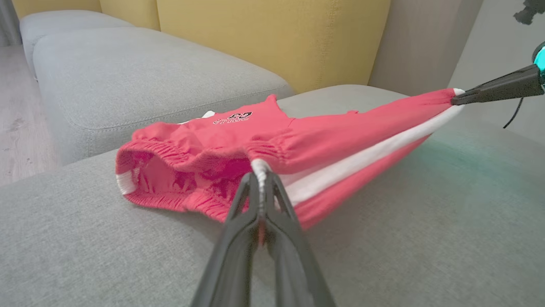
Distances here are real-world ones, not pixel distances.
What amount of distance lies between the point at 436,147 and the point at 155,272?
370 mm

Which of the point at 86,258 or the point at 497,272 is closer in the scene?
the point at 86,258

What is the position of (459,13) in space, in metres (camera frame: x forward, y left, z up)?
(0.710, -0.521, 0.392)

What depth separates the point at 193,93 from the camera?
54.1cm

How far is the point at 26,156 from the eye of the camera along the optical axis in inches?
32.86

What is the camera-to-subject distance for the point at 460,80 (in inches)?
37.35

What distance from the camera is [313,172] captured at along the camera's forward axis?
0.512 ft

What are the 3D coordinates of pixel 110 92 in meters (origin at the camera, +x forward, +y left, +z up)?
(0.490, 0.329, 0.124)

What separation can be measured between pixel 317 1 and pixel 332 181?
25.36 inches

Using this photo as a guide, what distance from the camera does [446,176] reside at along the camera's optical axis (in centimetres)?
29.5

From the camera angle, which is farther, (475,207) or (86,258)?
(475,207)

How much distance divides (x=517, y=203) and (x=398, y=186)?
0.473 ft

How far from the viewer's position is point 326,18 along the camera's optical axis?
2.147 feet

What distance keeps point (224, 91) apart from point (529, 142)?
590mm

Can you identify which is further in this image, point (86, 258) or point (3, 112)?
point (3, 112)

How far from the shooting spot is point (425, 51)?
2.570 ft

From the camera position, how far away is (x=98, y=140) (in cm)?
42.0

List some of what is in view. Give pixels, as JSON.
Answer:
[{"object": "gathered elastic waistband", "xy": [163, 170]}]
